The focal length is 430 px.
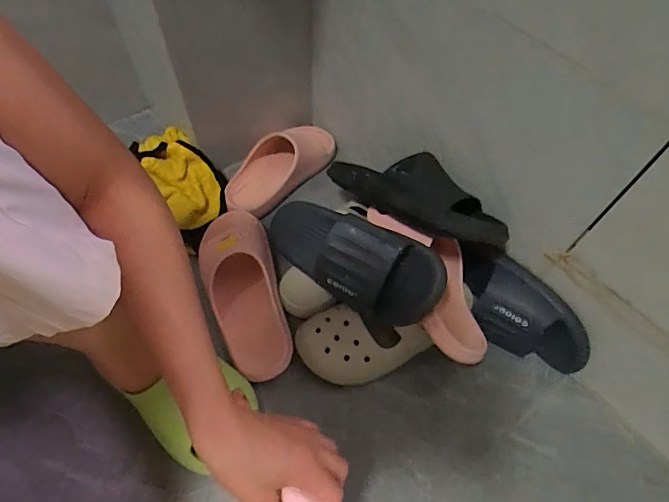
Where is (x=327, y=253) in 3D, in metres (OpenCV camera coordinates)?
(-0.008, 0.003, 0.513)

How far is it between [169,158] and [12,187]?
478 mm

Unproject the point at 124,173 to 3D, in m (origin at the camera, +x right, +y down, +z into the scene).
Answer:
(-0.162, -0.060, 0.331)

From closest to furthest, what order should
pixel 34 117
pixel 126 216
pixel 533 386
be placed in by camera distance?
pixel 34 117, pixel 126 216, pixel 533 386

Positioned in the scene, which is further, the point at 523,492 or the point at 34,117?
the point at 523,492

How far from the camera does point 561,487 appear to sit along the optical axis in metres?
0.510

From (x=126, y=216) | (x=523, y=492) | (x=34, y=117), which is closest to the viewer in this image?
(x=34, y=117)

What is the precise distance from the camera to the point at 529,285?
53.1 centimetres

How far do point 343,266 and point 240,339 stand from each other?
8.33 inches

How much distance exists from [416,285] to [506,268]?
148 mm

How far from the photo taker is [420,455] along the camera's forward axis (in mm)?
525

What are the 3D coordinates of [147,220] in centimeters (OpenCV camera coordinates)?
(-14.6, -2.4, 33.6)

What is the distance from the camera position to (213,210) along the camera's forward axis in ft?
2.275

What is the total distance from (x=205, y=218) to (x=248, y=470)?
0.443 metres

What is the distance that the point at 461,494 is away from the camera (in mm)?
504

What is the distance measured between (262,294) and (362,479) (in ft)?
0.858

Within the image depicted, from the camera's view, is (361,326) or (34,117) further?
(361,326)

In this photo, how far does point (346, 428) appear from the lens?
0.532 meters

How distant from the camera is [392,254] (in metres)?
0.487

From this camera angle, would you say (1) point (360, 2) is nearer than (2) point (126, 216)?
No

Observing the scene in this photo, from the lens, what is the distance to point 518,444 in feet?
1.752

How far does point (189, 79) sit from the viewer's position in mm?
600

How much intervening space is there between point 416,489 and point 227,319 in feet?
1.076
